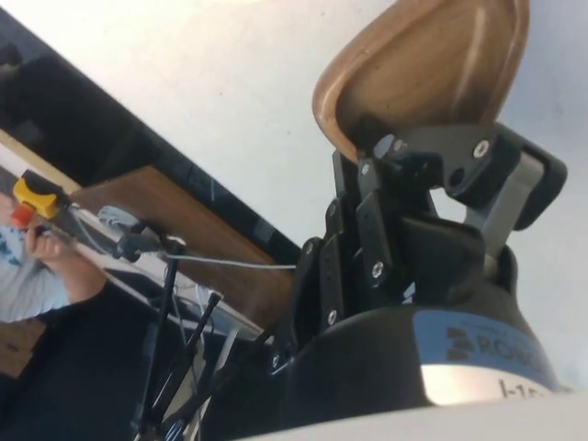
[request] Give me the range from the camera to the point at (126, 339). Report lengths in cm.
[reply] Depth: 258.0 centimetres.
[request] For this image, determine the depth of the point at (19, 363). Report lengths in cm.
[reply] 281.0 centimetres, roughly.
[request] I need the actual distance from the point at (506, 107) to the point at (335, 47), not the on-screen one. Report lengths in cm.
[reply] My estimate is 12.0 centimetres.
